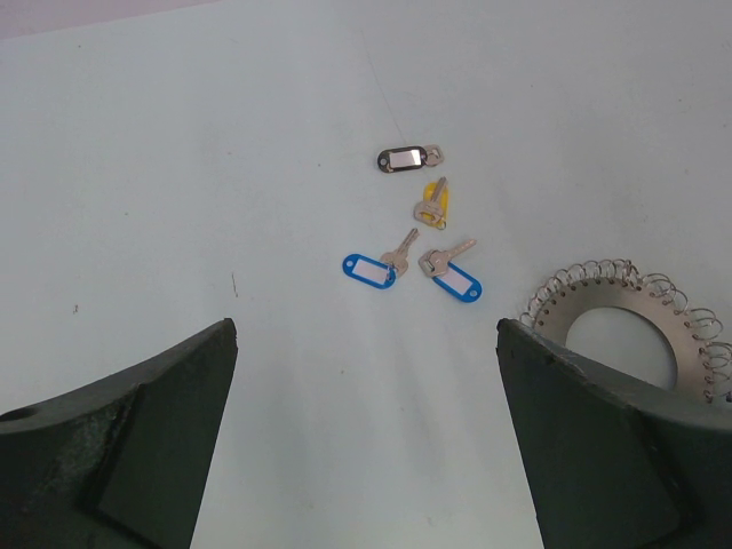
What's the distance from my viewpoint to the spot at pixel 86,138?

The spot at pixel 86,138 has a depth from the camera of 45.9 centimetres.

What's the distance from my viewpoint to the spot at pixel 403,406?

The spot at pixel 403,406 has a depth from the camera of 34.7 centimetres.

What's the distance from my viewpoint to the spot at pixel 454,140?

The spot at pixel 454,140 has a depth from the camera of 45.1 centimetres.

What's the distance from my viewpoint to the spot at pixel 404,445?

The spot at pixel 404,445 has a depth from the camera of 33.6 centimetres.

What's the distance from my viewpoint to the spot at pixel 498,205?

The spot at pixel 498,205 has a depth from the camera of 41.9 centimetres.

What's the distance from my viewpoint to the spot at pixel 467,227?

The spot at pixel 467,227 has a depth from the camera of 41.0 centimetres.

